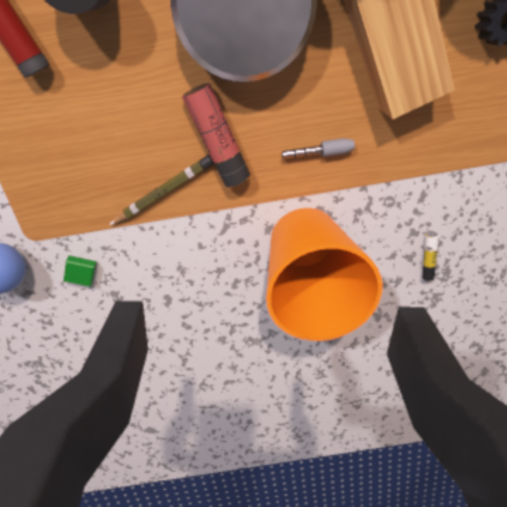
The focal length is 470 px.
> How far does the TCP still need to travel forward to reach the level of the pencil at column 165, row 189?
21.0 cm more.
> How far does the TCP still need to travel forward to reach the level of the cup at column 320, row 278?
20.0 cm more.
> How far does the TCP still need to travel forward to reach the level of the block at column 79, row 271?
20.1 cm more.
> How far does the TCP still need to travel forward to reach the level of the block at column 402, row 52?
19.8 cm more.
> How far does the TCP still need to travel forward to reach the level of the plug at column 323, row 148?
21.6 cm more.
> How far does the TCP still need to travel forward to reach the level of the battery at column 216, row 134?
20.0 cm more.
